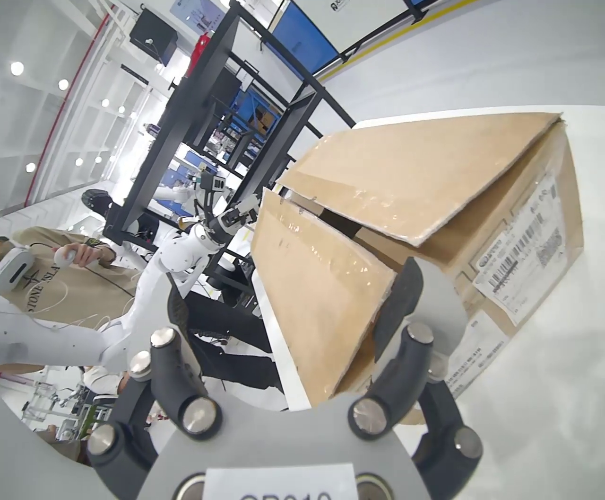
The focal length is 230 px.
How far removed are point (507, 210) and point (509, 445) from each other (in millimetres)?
202

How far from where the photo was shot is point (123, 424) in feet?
0.215

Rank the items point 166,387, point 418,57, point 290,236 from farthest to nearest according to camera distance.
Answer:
1. point 418,57
2. point 290,236
3. point 166,387

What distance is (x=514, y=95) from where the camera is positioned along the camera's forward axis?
3.100 feet

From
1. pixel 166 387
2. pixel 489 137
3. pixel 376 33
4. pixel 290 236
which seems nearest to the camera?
pixel 166 387

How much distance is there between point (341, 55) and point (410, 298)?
3944mm

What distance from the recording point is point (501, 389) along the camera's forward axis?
0.196 meters

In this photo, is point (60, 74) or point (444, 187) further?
point (60, 74)

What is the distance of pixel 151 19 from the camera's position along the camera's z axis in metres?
2.807

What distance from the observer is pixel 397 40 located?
2207mm

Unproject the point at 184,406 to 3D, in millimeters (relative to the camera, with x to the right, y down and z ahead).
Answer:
(-29, 42, 60)

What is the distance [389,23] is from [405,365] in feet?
11.256

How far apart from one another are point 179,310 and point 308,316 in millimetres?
128

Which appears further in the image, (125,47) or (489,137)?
(125,47)

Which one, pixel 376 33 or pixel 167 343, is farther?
pixel 376 33

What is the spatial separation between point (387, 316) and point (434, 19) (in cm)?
306.6

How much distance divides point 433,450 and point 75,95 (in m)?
5.970

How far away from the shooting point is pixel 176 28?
298.2cm

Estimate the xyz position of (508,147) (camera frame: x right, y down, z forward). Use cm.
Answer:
(13.2, -6.3, 12.7)

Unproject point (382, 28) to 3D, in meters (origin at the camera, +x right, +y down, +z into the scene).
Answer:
(0.999, -2.475, 2.319)

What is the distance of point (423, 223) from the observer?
0.443 feet

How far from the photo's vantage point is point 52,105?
352.3 centimetres

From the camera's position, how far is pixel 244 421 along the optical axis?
0.186ft
